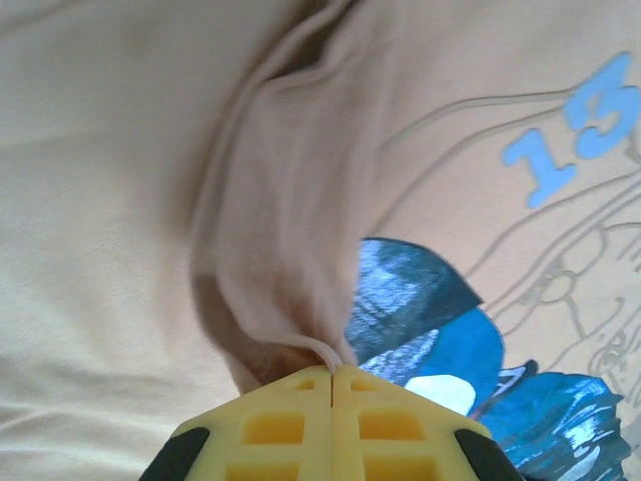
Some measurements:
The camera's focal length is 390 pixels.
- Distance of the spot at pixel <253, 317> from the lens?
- about 108 mm
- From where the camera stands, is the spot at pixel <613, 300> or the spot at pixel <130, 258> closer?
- the spot at pixel <130, 258>
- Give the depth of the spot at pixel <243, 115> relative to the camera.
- about 88 mm
